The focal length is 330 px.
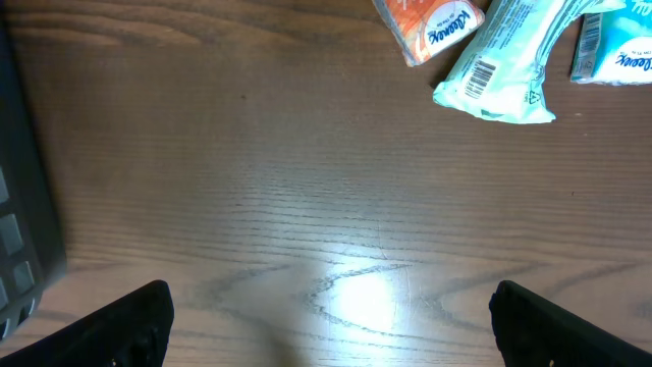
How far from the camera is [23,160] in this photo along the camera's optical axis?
0.25 m

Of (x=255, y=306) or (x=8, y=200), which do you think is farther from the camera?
(x=255, y=306)

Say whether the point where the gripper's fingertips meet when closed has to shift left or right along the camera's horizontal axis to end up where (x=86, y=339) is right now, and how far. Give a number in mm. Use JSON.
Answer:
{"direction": "left", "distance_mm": 49}

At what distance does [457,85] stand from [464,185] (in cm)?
8.4

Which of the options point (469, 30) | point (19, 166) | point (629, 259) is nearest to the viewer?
point (469, 30)

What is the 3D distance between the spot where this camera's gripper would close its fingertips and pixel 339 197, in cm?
18.1

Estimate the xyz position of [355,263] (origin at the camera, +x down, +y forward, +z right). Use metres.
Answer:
(0.069, 0.289, 0.023)

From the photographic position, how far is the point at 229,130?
0.26 metres

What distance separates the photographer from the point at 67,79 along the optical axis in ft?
0.83

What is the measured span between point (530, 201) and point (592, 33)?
0.13m

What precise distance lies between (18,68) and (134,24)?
100 millimetres

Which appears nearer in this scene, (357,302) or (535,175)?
(535,175)

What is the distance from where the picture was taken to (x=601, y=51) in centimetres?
21.9

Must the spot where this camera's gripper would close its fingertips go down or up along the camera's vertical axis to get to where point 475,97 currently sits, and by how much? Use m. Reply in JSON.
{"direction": "up", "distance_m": 0.093}

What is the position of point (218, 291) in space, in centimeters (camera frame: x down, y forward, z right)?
(9.7, 29.8, -10.0)

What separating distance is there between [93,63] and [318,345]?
0.997 ft

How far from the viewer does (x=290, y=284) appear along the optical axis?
0.970ft

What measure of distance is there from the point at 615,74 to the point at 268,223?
0.28 m

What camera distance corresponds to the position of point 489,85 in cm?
21.6

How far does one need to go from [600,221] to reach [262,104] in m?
0.30

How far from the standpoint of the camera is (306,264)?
0.29m

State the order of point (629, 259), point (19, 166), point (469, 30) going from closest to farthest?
point (469, 30) < point (19, 166) < point (629, 259)

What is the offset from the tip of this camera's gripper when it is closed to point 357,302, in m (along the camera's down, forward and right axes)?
(0.073, 0.203, 0.027)

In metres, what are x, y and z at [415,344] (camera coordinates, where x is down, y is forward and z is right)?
(0.150, 0.309, 0.081)

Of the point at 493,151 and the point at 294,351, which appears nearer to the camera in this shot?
the point at 493,151

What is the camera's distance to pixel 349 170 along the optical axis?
269 mm

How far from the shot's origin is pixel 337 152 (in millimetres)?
265
